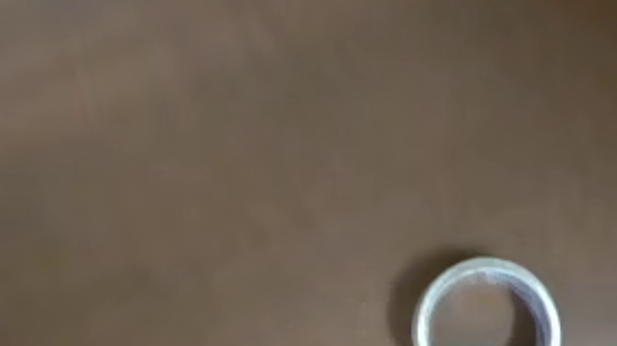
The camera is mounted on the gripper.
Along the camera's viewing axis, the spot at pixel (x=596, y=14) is 509 mm out.
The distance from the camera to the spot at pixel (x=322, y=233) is 467 mm.
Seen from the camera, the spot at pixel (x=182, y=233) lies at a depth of 466 mm.
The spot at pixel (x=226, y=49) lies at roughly 500 mm from the camera.
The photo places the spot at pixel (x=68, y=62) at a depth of 496 mm.
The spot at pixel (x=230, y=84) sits 493 mm from the camera.
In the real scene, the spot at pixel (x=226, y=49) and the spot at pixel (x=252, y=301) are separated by 173 mm, point to point.
